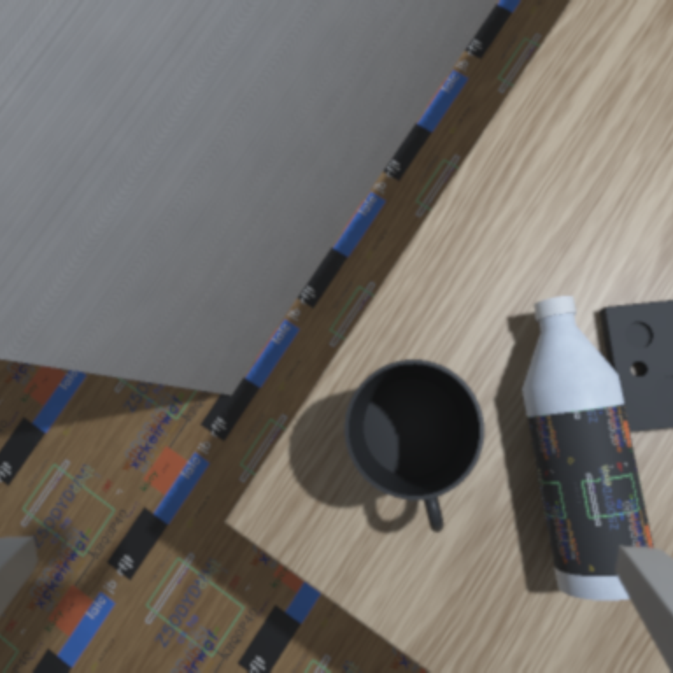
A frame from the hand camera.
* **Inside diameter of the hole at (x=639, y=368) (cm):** 1.3
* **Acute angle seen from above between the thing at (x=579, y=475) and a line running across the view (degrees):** 83
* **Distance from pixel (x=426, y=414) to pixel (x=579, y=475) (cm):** 12.8
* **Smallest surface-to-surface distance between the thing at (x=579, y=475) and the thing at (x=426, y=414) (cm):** 4.5
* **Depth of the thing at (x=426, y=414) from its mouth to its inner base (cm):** 11.5
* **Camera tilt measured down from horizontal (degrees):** 79
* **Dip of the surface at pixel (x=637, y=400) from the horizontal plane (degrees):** 0
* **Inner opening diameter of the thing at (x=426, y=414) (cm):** 8.3
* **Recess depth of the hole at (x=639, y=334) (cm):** 0.5
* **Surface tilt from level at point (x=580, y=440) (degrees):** 15
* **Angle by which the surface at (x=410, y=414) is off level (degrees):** 0
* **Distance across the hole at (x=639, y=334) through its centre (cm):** 2.2
